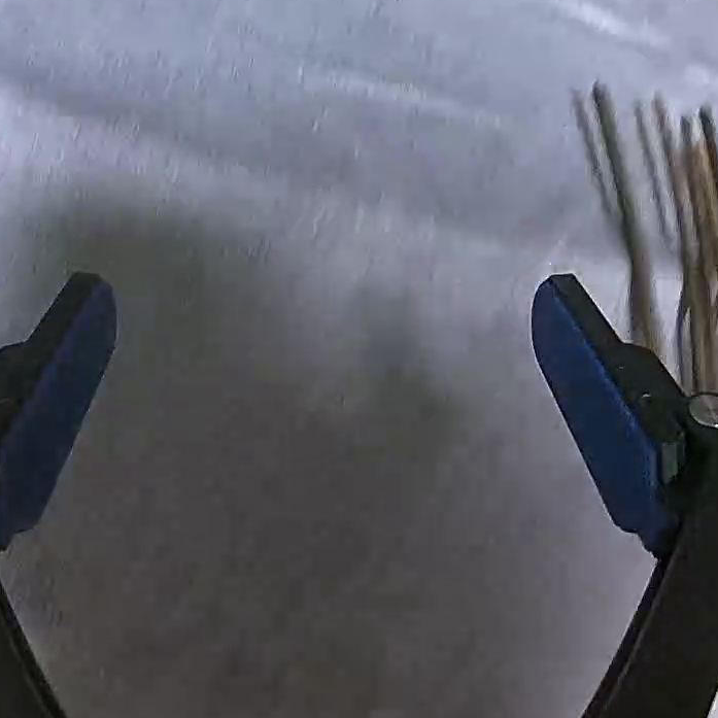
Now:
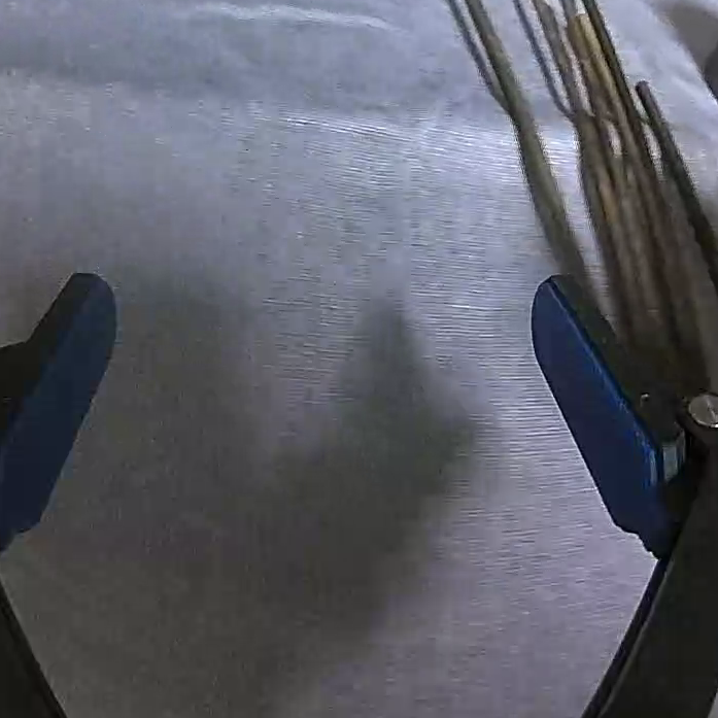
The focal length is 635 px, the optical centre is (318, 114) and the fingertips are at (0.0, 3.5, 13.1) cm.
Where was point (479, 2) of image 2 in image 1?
[610, 117]
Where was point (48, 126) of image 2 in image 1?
[155, 196]
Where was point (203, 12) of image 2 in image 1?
[331, 84]
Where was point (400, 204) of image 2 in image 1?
[513, 341]
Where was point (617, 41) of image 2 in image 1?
out of view
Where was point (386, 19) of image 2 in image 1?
[515, 120]
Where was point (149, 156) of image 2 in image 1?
[267, 254]
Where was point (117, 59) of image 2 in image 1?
[235, 124]
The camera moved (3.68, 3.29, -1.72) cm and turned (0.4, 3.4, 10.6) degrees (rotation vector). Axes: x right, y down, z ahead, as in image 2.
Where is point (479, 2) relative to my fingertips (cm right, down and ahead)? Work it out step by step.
Match in image 1: (610, 117)
Lens distortion: too large to triangulate
Depth ≈ 28.0 cm
Right of the camera ≈ 7.3 cm
Down from the camera ≈ -5.1 cm
Offset = (right, down, depth) − fingertips = (7.3, -5.1, 28.0) − (0.0, 3.5, 13.1) = (7.3, -8.6, 14.9) cm
If I closed now, would that point be between the fingertips? no
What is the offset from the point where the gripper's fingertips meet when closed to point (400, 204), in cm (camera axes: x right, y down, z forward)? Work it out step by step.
Match in image 1: (513, 341)
Lens distortion: too large to triangulate
Depth ≈ 20.8 cm
Right of the camera = (x − centre x) × depth / focal length = (400 − 318) × 20.8 / 635 = 2.7 cm
Down from the camera = (y − centre y) × depth / focal length = (204 − 114) × 20.8 / 635 = 2.9 cm
Offset = (right, down, depth) − fingertips = (2.7, 2.9, 20.8) − (0.0, 3.5, 13.1) = (2.7, -0.6, 7.7) cm
If I closed now, would that point be between the fingertips? no
